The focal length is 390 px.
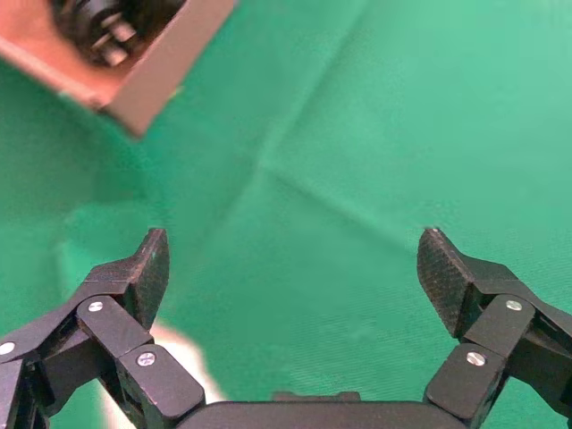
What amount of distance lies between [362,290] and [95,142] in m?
0.20

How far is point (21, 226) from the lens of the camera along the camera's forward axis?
0.837 feet

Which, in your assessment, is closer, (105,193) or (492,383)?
(492,383)

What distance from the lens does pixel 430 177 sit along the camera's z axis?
23.5cm

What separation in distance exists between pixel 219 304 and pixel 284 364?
5.2 centimetres

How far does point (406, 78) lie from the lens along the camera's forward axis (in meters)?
0.25

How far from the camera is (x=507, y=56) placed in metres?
0.24

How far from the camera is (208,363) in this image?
0.23 meters

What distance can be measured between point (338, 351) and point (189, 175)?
141 mm

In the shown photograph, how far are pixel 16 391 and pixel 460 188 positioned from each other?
8.98 inches

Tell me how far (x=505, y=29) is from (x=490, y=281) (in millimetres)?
202

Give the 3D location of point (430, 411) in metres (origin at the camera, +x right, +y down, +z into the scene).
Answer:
(0.026, 0.036, 0.070)

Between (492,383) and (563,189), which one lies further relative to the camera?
(563,189)

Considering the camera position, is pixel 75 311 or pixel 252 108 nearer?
pixel 75 311

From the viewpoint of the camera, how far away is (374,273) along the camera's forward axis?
0.23 m

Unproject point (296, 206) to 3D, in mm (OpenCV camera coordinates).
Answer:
(6, -5, 239)

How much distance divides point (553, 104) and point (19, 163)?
34.9cm

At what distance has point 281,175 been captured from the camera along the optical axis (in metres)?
0.24

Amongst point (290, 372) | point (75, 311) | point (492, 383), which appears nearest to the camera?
point (492, 383)

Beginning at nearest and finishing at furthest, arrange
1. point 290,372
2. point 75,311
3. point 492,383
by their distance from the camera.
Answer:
point 492,383, point 75,311, point 290,372

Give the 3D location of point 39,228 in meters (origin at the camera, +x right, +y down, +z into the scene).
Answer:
(-0.166, 0.009, 0.254)

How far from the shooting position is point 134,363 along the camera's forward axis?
3.23 inches

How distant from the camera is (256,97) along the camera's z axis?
255mm
